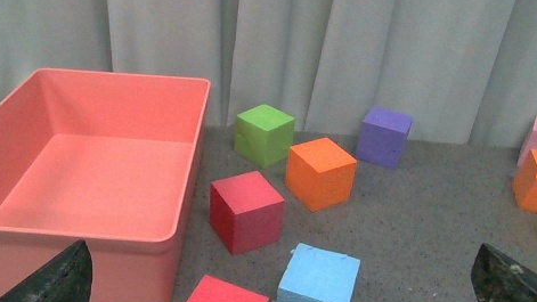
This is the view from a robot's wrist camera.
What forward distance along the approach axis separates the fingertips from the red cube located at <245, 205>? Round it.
approx. 31 centimetres
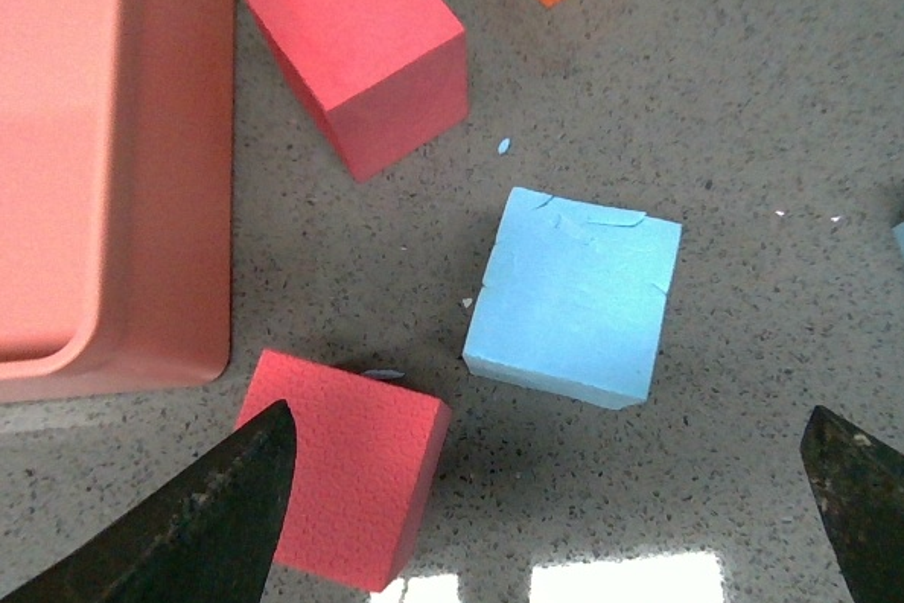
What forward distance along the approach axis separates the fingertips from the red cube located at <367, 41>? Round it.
approx. 16 centimetres
